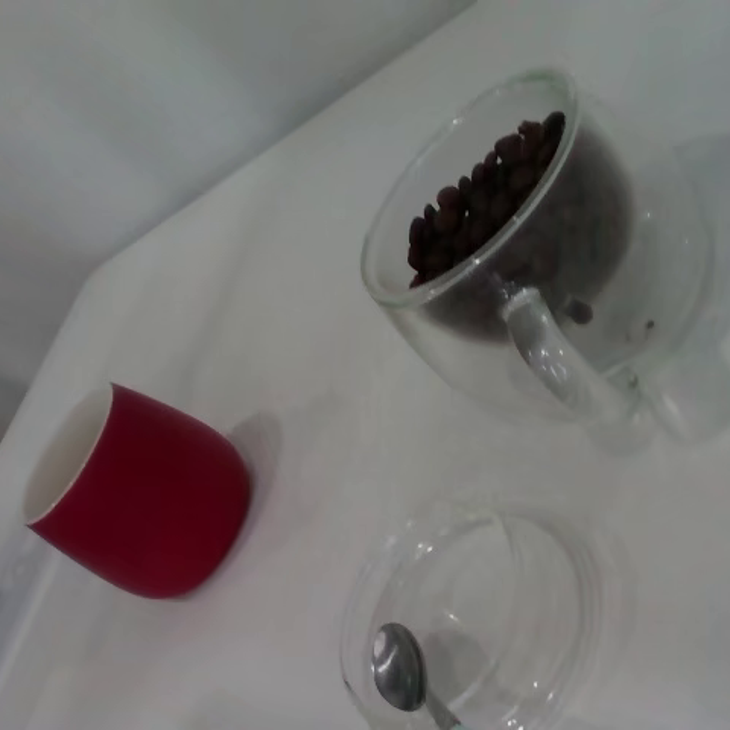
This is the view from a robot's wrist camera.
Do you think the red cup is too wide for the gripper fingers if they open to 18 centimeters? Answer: no
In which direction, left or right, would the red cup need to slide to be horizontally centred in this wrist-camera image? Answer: right
